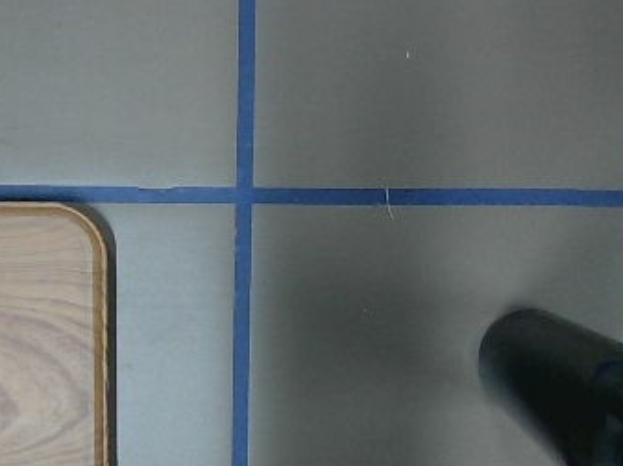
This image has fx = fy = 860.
1. I want to know how far pixel x=324, y=23 is from the camera.
51.3 cm.
2. Tell me the distance between pixel x=85, y=74 and pixel x=366, y=391.
25.9 cm.
3. What's the z-distance of pixel x=451, y=148 from the camera?
52.8 cm.
4. Could you estimate how far pixel x=276, y=141 is from the camera?
51.7 cm.
5. Report the point-to-point distance between pixel x=276, y=141 and pixel x=324, y=23.
7.5 cm.
6. I want to know how far pixel x=85, y=74 is from the camera.
50.2 cm.
